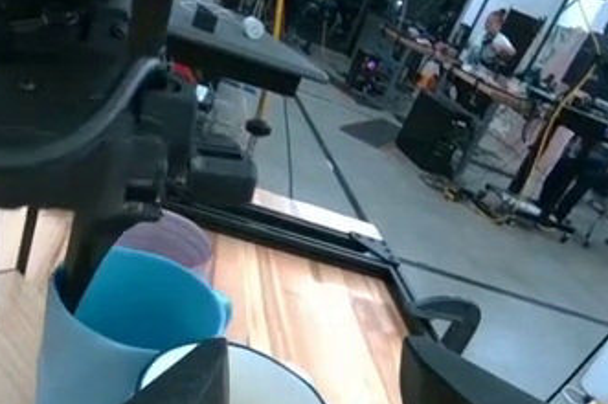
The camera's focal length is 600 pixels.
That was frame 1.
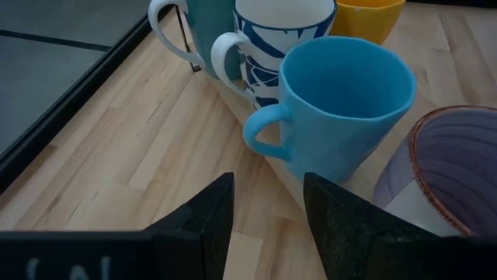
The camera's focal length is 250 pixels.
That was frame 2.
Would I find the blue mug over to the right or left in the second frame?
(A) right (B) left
A
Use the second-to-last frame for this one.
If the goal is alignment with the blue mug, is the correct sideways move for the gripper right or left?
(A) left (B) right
A
